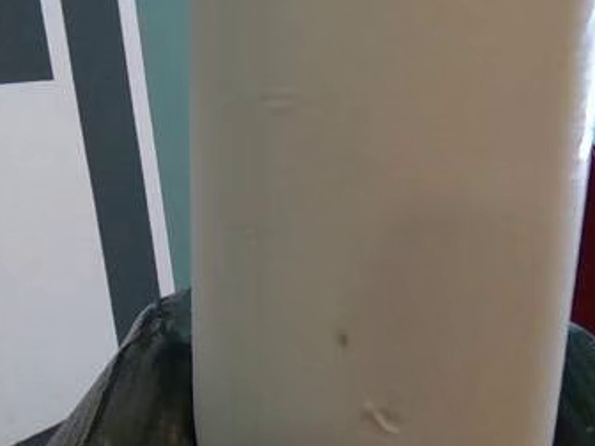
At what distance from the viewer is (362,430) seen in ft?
0.180

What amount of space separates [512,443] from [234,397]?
23 mm

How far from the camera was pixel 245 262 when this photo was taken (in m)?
0.057

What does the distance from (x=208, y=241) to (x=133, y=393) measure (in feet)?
0.054

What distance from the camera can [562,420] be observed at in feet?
0.202

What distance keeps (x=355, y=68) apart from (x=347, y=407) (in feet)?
0.086

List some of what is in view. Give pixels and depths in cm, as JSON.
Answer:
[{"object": "leg", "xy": [381, 294], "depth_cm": 5.4}]

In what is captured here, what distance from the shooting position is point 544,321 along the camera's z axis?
2.30 inches

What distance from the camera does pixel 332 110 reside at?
0.054 metres

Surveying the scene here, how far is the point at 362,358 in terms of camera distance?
55mm

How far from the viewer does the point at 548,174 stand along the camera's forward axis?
0.187ft

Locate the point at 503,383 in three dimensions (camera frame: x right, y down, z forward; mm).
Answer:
(17, 13, 56)

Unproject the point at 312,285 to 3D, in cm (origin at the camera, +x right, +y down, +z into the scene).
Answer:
(0.1, 0.5, 5.5)

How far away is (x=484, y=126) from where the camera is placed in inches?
2.15
